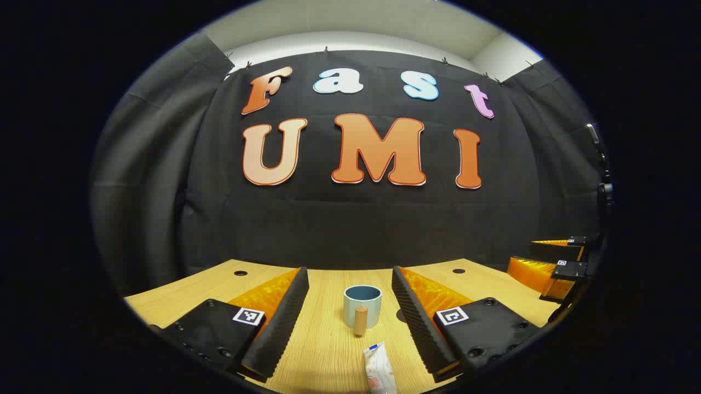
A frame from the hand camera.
(1) Need the farther of the spot at pixel <346, 301> and the spot at pixel <430, 253> from the camera.
Solution: The spot at pixel <430, 253>
(2) Need the camera-distance difference: the spot at pixel <229, 120> minus the spot at pixel <331, 305>. Measure in millimeters.
Solution: Approximately 292mm
(3) How far away does the spot at pixel <268, 93> sit from the point where this was shot? Measure in millimeters.
Solution: Approximately 663mm
(4) What depth would a depth sensor at the camera report for the spot at pixel <293, 243>? Measure in millimeters.
Solution: Approximately 672mm
(5) What distance is the spot at pixel <472, 201> from the camera at? Measure in millimeters.
Solution: Approximately 685mm
